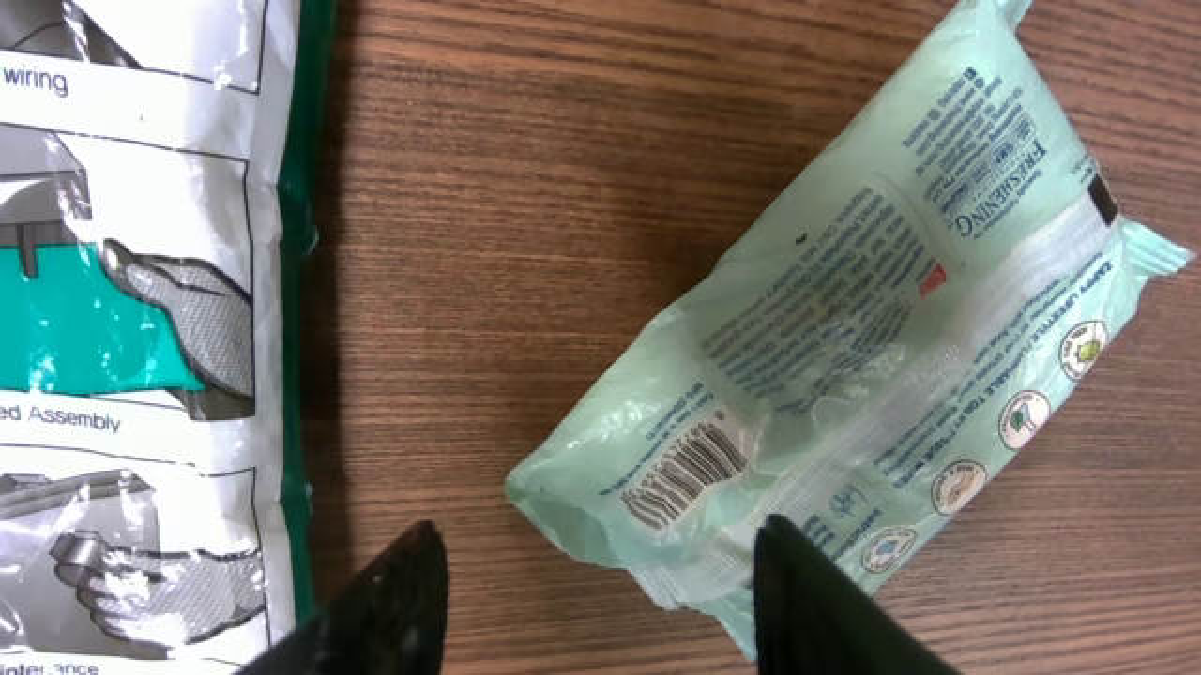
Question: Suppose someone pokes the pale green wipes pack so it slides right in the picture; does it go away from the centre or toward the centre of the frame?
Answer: away from the centre

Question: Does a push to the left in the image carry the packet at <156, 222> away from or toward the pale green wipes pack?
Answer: away from

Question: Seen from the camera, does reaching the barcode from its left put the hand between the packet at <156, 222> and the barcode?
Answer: yes

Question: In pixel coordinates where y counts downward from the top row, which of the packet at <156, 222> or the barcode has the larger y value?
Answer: the barcode

